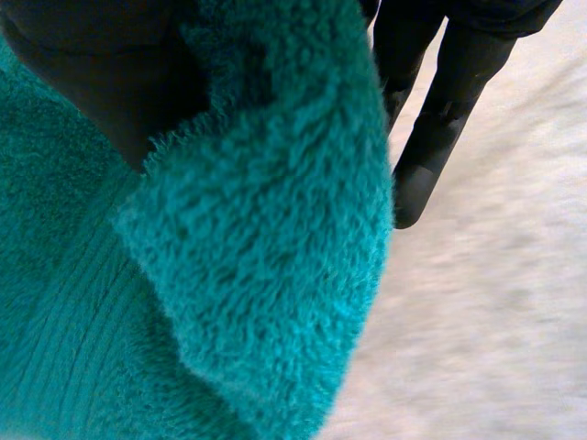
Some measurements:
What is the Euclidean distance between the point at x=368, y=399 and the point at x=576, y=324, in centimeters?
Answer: 29.8 centimeters
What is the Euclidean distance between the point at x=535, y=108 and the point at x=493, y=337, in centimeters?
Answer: 38.0 centimeters
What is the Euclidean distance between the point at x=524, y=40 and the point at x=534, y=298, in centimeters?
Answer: 45.5 centimeters
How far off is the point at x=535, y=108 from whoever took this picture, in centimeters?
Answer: 59.2 centimeters
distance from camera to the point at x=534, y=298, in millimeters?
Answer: 503 millimeters
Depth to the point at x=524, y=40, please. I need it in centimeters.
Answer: 63.7 centimeters
